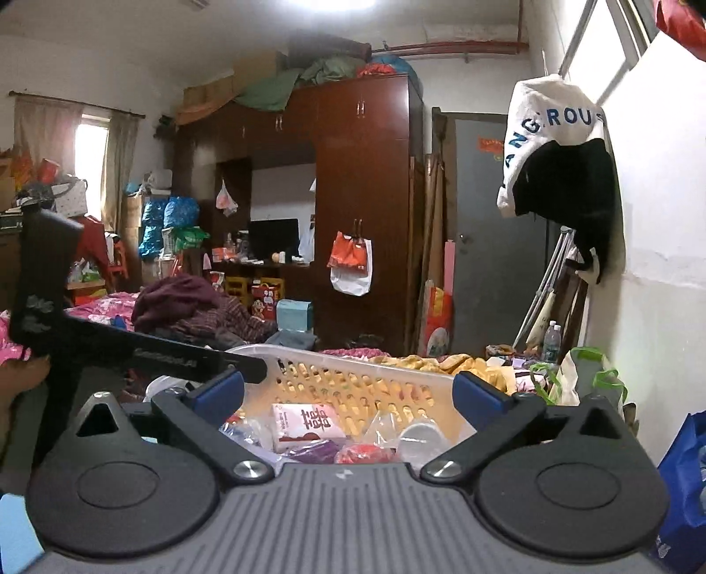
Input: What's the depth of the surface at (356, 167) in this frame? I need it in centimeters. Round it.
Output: 242 cm.
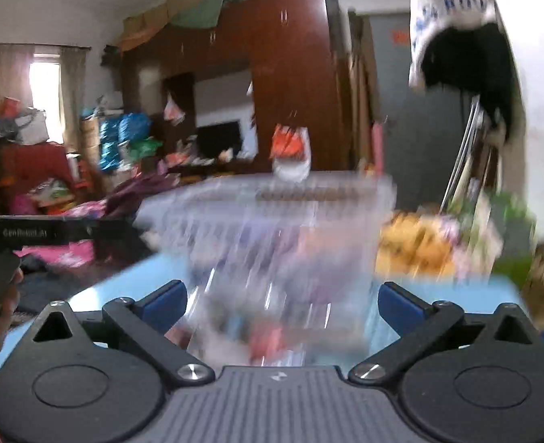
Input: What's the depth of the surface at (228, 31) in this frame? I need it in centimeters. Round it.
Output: 248 cm.
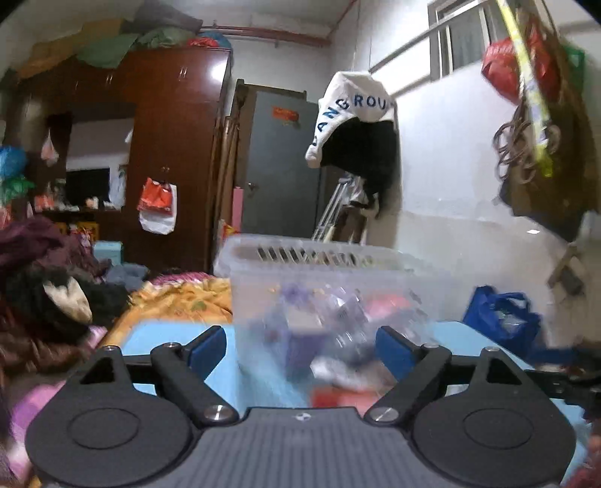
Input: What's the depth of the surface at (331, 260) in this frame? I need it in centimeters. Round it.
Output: 44 cm.
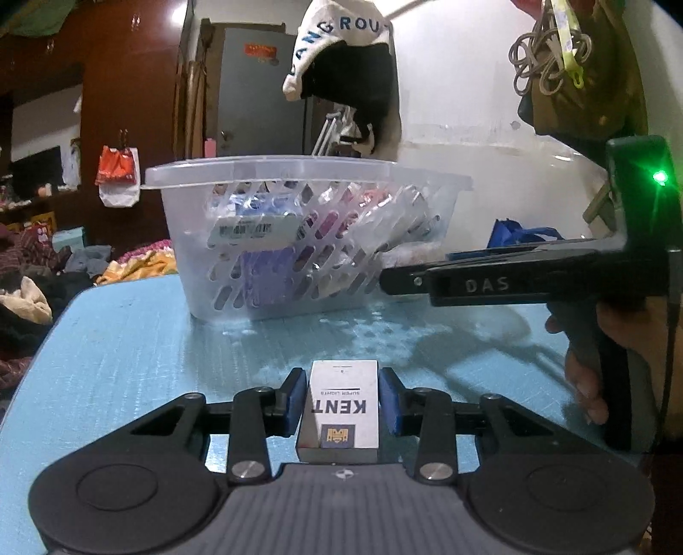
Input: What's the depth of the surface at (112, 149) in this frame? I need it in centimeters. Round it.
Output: 163 cm.
